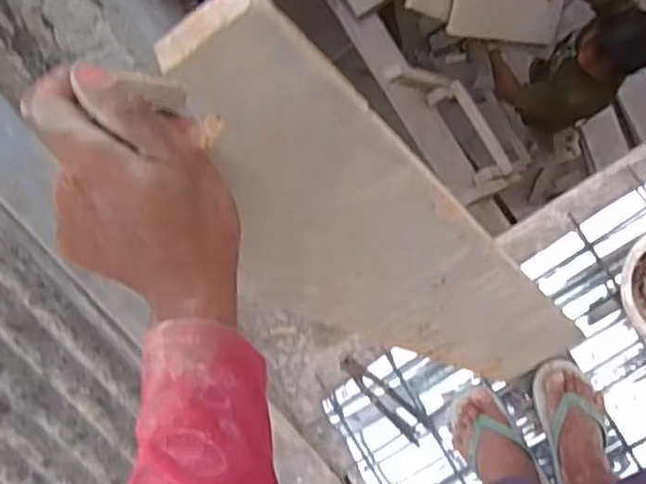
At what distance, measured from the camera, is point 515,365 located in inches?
43.72

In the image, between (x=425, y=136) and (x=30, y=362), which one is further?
(x=425, y=136)

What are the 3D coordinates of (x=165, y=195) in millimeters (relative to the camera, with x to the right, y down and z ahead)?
(-78, -23, 351)

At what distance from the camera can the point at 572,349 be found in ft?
4.12

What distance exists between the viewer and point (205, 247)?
0.36 m

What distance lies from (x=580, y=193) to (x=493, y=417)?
44.6 cm

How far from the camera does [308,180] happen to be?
443mm

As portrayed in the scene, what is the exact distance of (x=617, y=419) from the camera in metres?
1.18

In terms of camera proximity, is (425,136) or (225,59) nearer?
(225,59)

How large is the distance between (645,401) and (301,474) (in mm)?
646

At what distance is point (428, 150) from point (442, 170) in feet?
0.28

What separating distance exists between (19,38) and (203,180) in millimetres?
1054

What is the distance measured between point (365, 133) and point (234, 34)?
0.426ft

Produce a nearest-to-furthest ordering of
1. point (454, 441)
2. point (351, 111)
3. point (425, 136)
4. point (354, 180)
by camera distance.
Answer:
1. point (351, 111)
2. point (354, 180)
3. point (454, 441)
4. point (425, 136)

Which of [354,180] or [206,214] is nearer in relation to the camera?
[206,214]

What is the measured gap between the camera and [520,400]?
1.26 meters

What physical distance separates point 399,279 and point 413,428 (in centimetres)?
73.1

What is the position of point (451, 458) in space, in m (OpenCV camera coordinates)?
(0.246, 0.414, 1.263)

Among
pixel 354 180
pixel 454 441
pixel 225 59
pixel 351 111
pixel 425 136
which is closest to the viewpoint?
pixel 225 59

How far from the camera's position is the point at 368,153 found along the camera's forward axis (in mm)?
455

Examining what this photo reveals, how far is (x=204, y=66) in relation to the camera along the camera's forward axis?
0.34 metres

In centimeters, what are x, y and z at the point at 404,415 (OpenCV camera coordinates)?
(15.8, 33.5, 128.3)

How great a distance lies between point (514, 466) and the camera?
1182 mm
